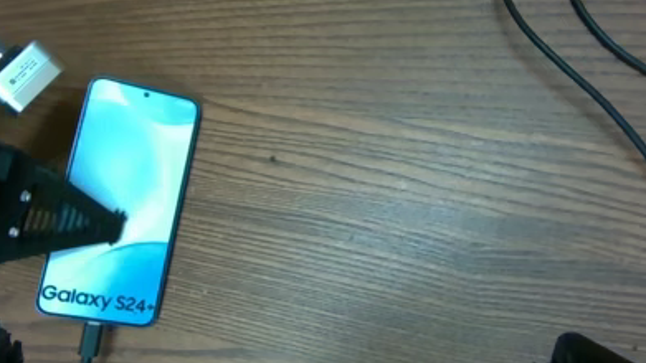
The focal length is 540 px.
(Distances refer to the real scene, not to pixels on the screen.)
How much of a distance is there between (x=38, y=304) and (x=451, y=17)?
1.083 feet

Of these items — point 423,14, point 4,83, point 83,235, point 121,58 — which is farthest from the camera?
point 121,58

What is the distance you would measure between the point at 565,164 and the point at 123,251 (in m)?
0.288

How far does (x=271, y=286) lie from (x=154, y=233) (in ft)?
0.284

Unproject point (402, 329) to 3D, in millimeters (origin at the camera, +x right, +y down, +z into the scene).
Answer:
(48, 90, 335)

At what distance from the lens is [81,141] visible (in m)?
0.357

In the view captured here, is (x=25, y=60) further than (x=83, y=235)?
No

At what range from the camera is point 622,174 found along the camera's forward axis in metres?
0.332

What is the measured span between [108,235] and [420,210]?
198mm

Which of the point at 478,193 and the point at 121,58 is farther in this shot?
the point at 121,58

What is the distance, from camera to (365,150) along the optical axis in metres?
0.356

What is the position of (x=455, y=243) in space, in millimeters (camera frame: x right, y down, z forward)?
(81, 38, 339)

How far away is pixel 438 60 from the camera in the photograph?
1.178 ft

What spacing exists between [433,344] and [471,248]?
2.46 inches

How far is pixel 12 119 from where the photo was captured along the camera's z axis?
0.399m

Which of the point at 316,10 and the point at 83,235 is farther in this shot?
the point at 316,10

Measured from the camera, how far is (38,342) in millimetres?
367

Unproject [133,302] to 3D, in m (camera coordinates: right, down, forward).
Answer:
(-0.125, 0.080, 0.347)

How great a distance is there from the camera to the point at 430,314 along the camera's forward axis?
1.097ft

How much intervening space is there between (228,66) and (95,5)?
127 mm

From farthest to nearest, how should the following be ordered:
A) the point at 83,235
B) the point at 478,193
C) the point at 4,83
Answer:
the point at 478,193
the point at 83,235
the point at 4,83

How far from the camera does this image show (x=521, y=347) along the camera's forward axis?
1.064ft

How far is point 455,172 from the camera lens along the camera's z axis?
34.6cm
